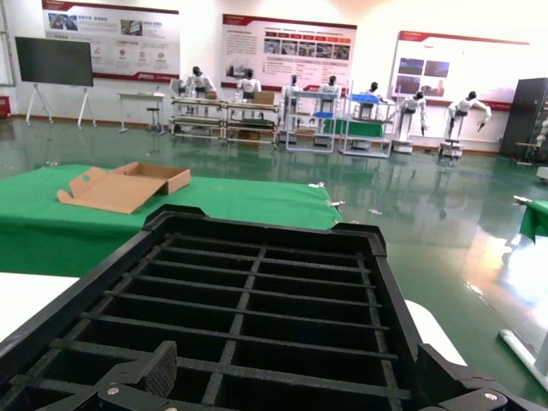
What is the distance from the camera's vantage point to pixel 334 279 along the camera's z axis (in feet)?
1.437

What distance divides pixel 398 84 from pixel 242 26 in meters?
3.615

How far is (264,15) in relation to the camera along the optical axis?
697.1 centimetres

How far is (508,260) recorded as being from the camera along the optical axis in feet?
10.133

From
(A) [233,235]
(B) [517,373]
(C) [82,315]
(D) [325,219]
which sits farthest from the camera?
(B) [517,373]

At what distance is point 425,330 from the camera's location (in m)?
0.545

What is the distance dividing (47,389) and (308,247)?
1.177ft

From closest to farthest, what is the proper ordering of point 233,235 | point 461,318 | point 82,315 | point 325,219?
point 82,315 < point 233,235 < point 325,219 < point 461,318

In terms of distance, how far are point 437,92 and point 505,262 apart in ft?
18.428

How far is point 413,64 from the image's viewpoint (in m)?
7.314

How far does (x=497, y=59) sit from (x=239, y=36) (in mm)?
5656

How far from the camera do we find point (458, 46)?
283.97 inches

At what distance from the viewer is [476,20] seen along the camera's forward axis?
708.5 cm

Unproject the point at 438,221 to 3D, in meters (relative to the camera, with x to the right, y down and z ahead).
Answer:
(1.905, 0.159, 3.903)

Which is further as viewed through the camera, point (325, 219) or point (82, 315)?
point (325, 219)

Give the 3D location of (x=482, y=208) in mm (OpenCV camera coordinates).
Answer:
(2786, 10, 4484)

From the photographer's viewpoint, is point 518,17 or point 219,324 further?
point 518,17

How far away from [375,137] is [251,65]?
307.4 cm

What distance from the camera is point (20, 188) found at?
111.1cm

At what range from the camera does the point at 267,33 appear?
7.067 metres

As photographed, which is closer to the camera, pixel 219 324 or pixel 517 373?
pixel 219 324

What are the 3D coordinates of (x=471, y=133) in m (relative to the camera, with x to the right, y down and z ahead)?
(4.529, -1.728, 7.703)

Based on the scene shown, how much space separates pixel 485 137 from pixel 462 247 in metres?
5.772
